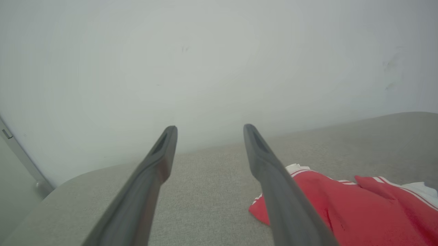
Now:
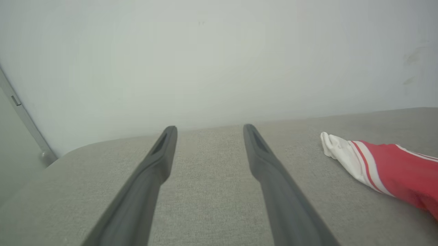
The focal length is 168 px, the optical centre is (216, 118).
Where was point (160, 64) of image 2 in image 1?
[148, 89]
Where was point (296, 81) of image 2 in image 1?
[282, 95]
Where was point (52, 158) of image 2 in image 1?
[48, 188]
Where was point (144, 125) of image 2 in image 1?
[136, 148]
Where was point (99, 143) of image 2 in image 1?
[91, 174]
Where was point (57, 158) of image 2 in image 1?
[53, 187]
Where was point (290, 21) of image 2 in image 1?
[270, 40]
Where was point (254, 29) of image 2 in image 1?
[236, 49]
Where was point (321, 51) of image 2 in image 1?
[302, 65]
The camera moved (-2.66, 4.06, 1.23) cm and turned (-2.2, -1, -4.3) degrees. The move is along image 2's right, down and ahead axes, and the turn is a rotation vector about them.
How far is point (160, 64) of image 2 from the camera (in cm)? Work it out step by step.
Match in image 1: (148, 89)
Lens distortion: small
Without the rotation = (148, 89) rotated by (2.2, 1, 4.3) degrees = (153, 78)
Disparity in y = 78 - 64 = 14 px
Pixels from centre = 78 - 118 = -40 px
Depth = (focal length × move down - pixels from centre × move ahead) / disparity = (168 × 4.06 - (-40) × 1.23) / 14 = (682.08 - (-49.2)) / 14 = 731.28 / 14 = 52.2 cm
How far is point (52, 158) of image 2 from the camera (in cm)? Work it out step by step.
Match in image 1: (48, 188)
Lens distortion: too large to triangulate
Depth ≈ 63.9 cm
